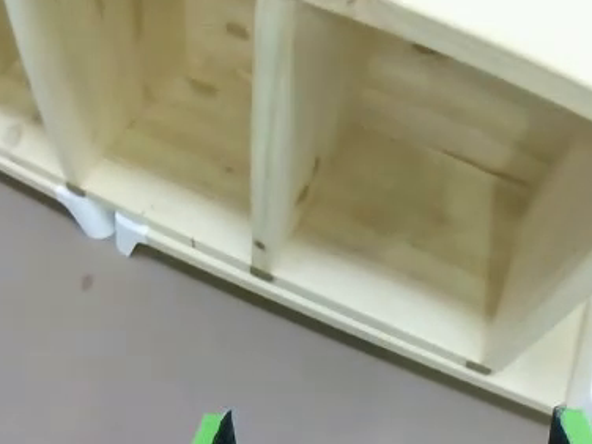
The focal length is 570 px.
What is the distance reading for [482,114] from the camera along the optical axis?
0.462 m

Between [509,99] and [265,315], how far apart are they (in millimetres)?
280

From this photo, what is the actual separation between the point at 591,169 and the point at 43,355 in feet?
1.517

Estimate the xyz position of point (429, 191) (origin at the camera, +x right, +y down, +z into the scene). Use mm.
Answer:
(118, -28, 503)

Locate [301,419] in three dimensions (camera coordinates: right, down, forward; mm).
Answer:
(2, 163, 457)

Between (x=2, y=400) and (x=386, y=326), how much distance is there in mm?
340

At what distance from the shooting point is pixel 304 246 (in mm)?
464

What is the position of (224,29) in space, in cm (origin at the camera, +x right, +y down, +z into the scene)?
(-7.0, -17.9, 51.3)

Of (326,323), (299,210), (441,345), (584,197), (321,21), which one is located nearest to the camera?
(321,21)

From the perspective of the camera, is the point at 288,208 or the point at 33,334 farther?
the point at 33,334

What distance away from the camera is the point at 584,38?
0.720 feet

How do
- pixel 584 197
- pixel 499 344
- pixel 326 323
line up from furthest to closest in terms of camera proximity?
pixel 326 323
pixel 499 344
pixel 584 197

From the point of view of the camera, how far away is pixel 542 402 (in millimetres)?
425

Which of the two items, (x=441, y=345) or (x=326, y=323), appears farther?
(x=326, y=323)

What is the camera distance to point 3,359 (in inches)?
18.21

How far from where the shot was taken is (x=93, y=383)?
460 millimetres

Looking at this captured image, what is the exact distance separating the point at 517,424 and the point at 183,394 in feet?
0.969

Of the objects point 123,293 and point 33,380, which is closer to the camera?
point 33,380

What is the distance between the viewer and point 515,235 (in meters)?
0.485

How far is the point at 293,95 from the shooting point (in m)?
0.300

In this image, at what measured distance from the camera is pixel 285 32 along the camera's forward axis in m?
0.255

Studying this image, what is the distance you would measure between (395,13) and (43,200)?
45.1cm

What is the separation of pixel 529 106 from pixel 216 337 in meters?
0.330
